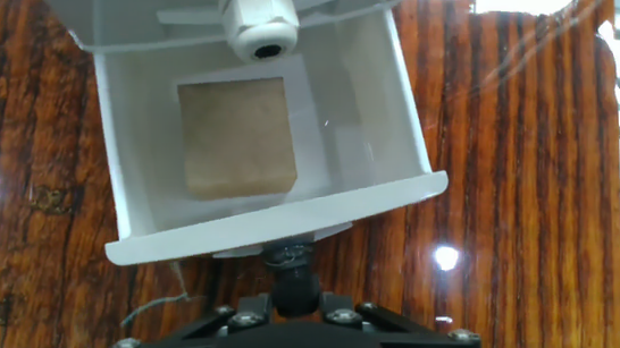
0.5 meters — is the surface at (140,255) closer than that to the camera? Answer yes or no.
Yes.
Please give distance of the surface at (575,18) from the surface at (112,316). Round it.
0.40 meters.
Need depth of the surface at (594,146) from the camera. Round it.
0.38 meters.
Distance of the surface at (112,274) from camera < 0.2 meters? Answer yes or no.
No.
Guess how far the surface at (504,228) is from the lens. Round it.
0.36 meters.
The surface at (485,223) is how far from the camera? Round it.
0.36 meters.
